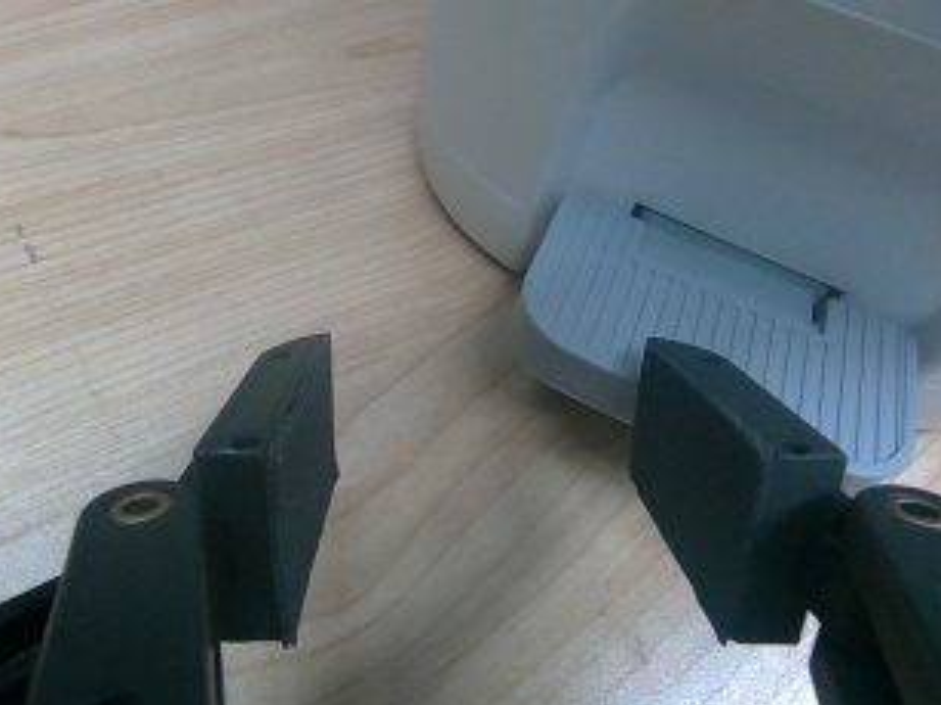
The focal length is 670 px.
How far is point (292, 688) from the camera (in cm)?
10.4
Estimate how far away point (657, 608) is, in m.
0.12
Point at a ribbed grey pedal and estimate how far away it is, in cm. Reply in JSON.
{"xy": [636, 280], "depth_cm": 11.8}
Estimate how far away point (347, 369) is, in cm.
13.4
